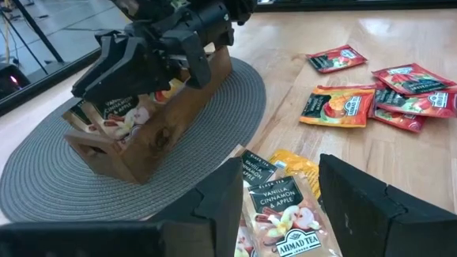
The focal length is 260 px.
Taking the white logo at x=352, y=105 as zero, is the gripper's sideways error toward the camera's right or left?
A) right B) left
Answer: B)
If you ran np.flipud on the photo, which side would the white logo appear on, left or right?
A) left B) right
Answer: B)
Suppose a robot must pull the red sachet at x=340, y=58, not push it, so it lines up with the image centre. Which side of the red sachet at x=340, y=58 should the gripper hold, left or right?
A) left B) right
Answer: A)
